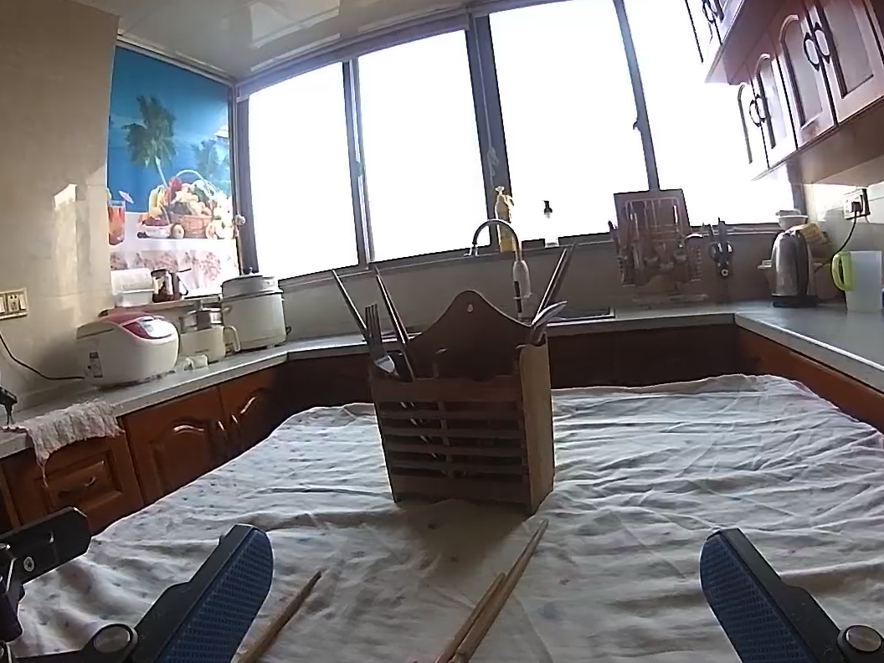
width across the holder at (469,425): 16 centimeters.
depth reading for the single chopstick at (259,651): 25 centimeters.
the single chopstick at (259,651) distance from the holder at (469,425): 24 centimeters.
